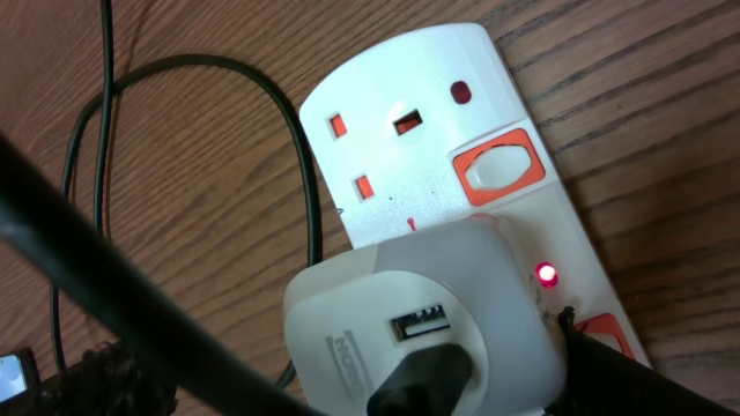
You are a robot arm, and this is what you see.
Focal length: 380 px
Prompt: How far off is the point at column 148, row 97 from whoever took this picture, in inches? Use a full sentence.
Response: Looking through the camera, the point at column 148, row 97 is about 8.2 inches away.

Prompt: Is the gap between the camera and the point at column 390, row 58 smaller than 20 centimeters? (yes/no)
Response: yes

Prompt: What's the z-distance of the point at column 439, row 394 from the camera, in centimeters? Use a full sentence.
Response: Relative to the camera, the point at column 439, row 394 sits at a depth of 6.0 centimeters.

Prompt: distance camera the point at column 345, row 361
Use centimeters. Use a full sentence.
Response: In camera coordinates, the point at column 345, row 361 has a depth of 9.0 centimeters.

